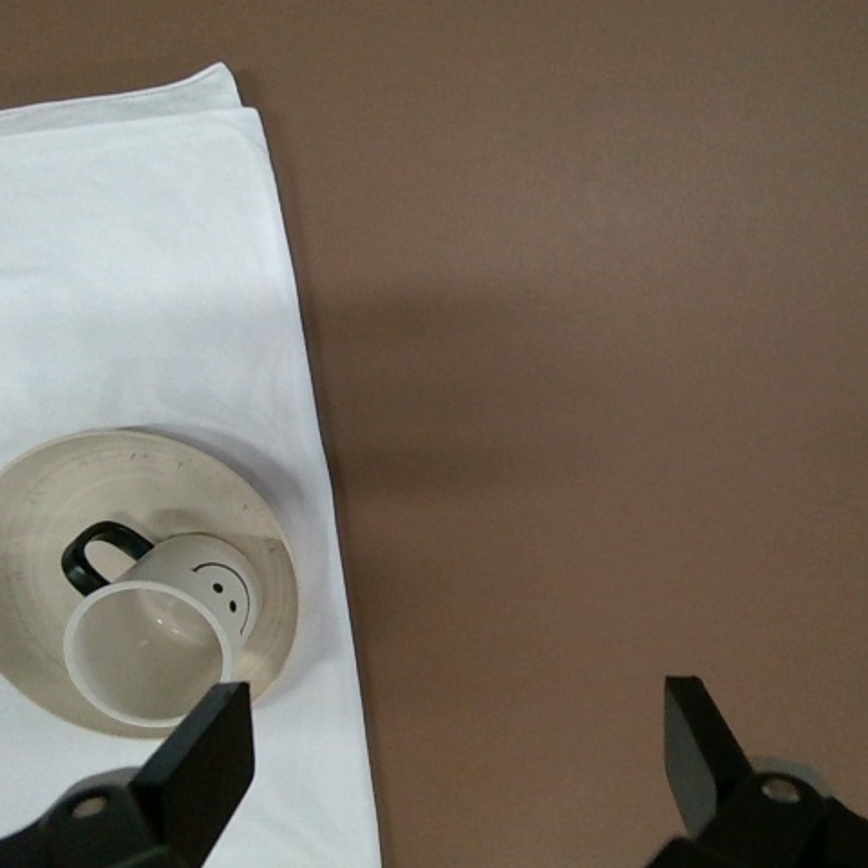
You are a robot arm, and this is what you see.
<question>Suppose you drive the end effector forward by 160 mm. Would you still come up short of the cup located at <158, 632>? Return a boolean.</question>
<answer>True</answer>
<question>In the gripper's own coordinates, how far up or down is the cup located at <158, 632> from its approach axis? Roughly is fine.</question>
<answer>Move 5 in down.</answer>
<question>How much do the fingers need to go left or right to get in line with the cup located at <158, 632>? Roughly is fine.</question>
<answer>Should be 9 in to the left.</answer>
